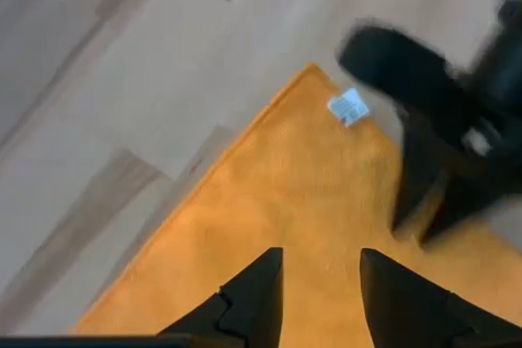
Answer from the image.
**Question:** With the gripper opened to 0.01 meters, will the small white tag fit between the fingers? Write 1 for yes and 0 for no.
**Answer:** 0

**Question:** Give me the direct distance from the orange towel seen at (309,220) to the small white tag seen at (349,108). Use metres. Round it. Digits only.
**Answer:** 0.09

